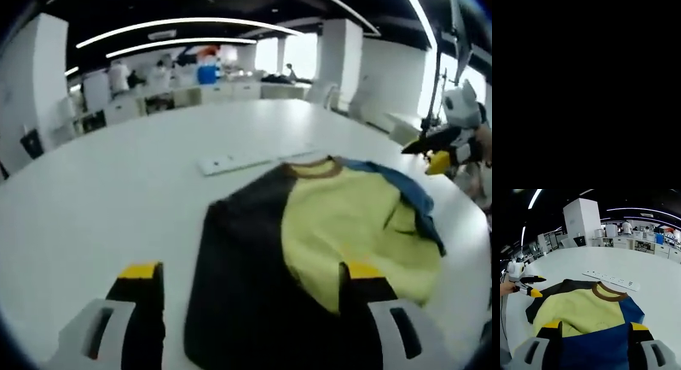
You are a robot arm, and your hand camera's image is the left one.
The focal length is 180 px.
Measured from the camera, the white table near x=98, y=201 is 23.1 centimetres away.
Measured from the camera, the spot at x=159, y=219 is 21.3 centimetres away.
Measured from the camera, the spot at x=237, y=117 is 58.5 centimetres away.
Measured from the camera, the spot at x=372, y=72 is 303.0 centimetres away.
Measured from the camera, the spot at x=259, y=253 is 17.3 centimetres away.
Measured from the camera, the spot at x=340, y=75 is 316.1 centimetres away.
